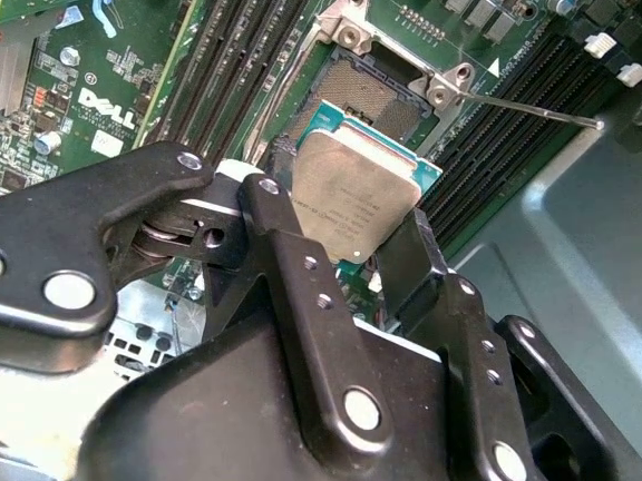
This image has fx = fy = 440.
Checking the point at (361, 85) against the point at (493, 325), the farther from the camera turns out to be the point at (361, 85).
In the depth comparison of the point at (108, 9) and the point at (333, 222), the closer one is the point at (333, 222).
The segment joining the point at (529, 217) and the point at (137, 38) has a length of 19.5 cm.
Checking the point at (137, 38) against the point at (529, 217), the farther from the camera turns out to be the point at (529, 217).
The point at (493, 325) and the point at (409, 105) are 11.2 cm apart.
